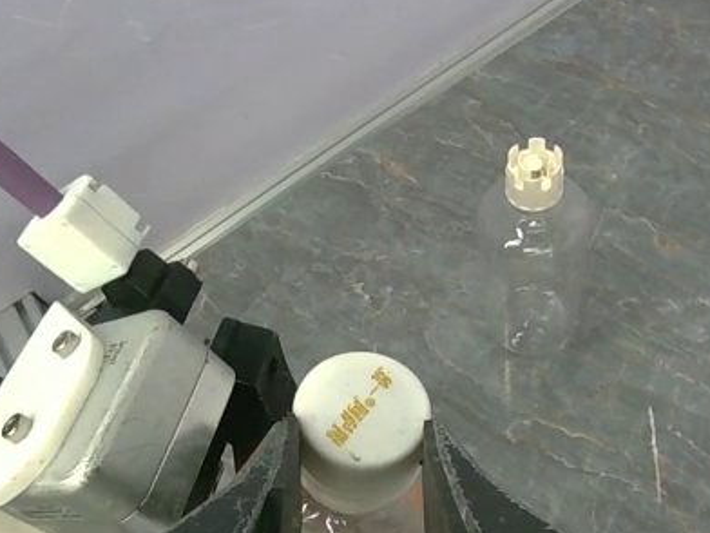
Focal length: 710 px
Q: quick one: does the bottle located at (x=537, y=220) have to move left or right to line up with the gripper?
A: left
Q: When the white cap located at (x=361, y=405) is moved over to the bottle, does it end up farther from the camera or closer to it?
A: farther
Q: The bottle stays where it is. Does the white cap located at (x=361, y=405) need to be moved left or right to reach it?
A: right
